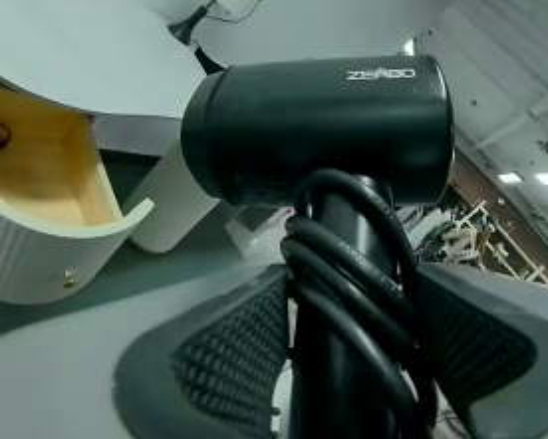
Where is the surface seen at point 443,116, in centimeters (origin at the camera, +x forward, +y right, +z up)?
(10.4, 6.9, 4.0)

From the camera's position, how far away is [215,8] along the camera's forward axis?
860 millimetres

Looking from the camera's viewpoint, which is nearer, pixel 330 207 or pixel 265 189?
pixel 330 207

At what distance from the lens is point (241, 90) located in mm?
128

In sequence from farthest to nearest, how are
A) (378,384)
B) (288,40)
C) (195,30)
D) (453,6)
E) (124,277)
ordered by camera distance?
(453,6) → (288,40) → (124,277) → (195,30) → (378,384)

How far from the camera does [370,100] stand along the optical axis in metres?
0.110

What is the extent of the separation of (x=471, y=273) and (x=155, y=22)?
104.8 centimetres

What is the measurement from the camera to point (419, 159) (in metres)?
0.114

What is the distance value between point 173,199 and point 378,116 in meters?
1.138

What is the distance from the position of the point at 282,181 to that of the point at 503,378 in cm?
10.8

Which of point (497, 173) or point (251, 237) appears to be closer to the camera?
point (251, 237)

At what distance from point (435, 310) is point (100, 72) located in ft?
1.961

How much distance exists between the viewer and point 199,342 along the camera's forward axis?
82mm

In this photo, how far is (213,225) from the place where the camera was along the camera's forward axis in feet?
5.816

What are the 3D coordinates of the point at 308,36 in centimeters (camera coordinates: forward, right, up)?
(139.1, 15.2, 96.3)

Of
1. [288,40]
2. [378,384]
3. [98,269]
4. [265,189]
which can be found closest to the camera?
[378,384]

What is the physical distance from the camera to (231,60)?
1267mm

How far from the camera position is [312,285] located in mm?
112

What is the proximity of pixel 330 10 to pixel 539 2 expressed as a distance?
166.9cm

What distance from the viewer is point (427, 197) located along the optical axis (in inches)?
5.02

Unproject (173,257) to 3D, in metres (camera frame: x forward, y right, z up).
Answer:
(1.423, -0.450, -0.178)

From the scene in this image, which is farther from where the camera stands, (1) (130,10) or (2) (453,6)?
(2) (453,6)

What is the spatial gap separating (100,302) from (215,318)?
3.776ft
